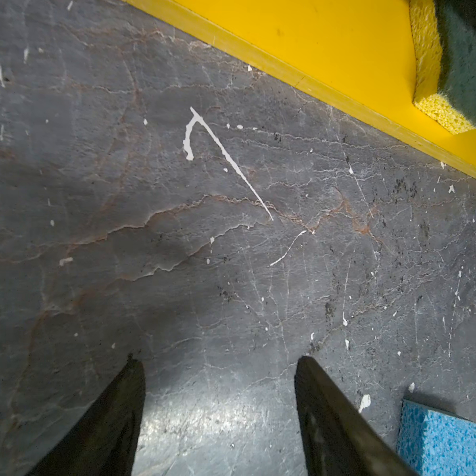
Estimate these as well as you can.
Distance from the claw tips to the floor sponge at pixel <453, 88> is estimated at 24.0 centimetres.
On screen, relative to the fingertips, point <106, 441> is lower.
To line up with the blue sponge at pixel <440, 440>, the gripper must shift right.
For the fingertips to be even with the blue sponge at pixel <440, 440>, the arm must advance 3.6 centimetres.
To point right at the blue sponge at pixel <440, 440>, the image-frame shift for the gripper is down.
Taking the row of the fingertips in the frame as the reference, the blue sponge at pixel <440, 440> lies below it.
